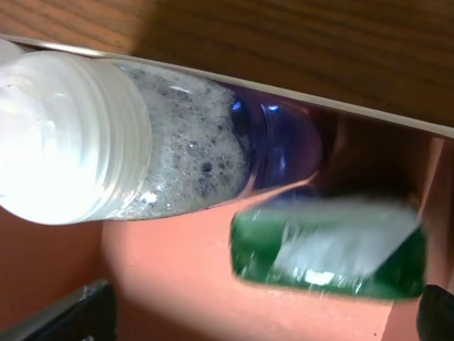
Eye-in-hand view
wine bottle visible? nope
